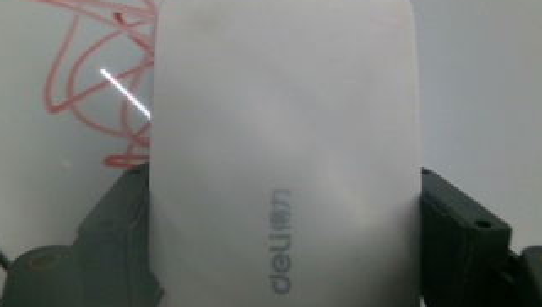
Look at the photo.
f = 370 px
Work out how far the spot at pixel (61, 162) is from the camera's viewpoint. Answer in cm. roughly 10.7 centimetres
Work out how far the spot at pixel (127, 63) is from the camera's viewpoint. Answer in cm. roughly 11.0 centimetres
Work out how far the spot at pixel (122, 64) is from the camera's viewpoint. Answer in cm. roughly 11.0 centimetres
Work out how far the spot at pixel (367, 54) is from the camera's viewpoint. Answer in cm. roughly 8.1 centimetres
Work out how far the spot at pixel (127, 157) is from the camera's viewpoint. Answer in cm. roughly 10.8 centimetres
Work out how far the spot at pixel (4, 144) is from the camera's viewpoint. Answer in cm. roughly 10.7 centimetres
